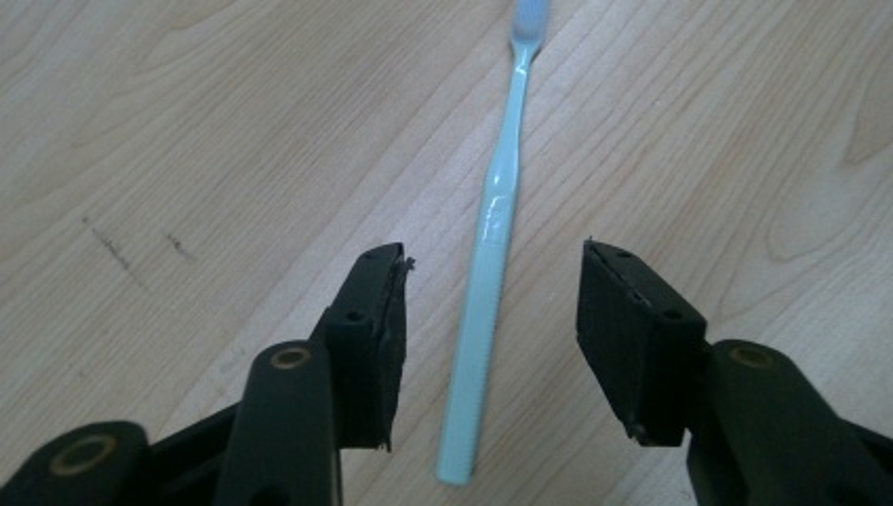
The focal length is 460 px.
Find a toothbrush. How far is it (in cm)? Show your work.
Pixel: (464, 422)
Edge pixels: (476, 238), (509, 244)
Span in the image = √((509 − 476)² + (244 − 238)²) = 34 px
Real span ≈ 1.2 cm
Depth = focal length × real span ÷ span in the image = 460 × 1.2 ÷ 34 = 16.2 cm
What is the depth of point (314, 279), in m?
0.174
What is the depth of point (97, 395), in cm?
18.0
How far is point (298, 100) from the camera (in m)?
0.179
